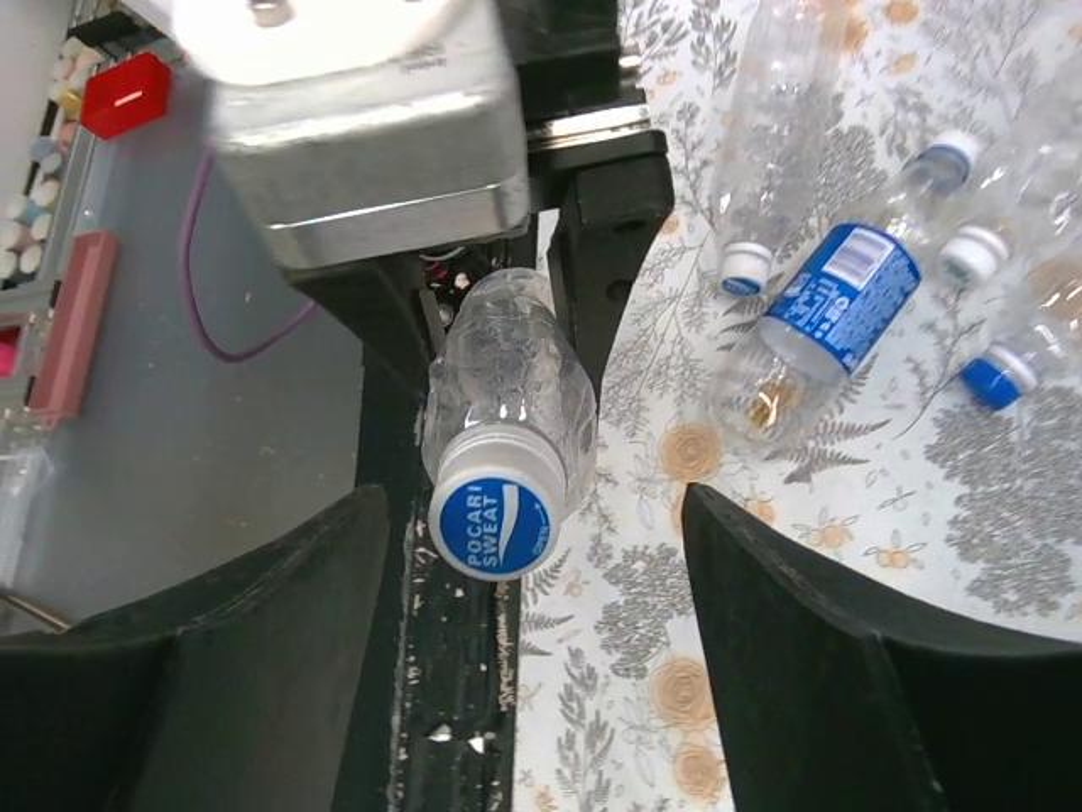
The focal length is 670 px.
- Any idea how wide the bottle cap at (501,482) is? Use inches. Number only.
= 1.1
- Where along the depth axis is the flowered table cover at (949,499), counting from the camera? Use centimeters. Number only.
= 37.5
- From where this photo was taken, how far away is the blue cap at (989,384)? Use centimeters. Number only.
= 35.8
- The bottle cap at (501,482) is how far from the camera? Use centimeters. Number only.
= 14.3
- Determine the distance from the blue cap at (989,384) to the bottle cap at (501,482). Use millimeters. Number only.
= 333
